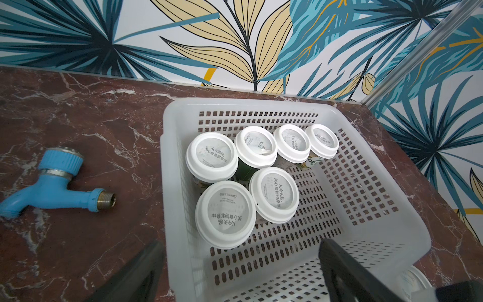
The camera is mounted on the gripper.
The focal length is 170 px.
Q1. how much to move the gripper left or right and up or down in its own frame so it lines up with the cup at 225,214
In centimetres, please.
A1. It's 1.8cm to the left and 6.4cm down in the gripper's frame.

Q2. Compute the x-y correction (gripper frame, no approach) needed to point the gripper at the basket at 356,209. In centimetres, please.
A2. Shift 21.9cm to the right and 15.1cm down.

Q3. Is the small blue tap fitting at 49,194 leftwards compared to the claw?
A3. yep

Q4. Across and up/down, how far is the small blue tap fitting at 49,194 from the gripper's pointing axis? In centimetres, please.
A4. Shift 22.9cm to the left and 4.7cm down.

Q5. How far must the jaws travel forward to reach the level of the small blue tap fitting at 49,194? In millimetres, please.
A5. Looks like 95mm.

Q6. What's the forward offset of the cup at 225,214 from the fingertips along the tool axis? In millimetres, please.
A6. Roughly 82mm.

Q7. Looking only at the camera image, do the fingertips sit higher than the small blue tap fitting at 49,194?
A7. Nope.

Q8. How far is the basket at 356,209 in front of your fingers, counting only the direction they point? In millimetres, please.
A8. Roughly 177mm.

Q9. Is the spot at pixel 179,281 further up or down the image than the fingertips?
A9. In the image, the spot at pixel 179,281 appears further down.

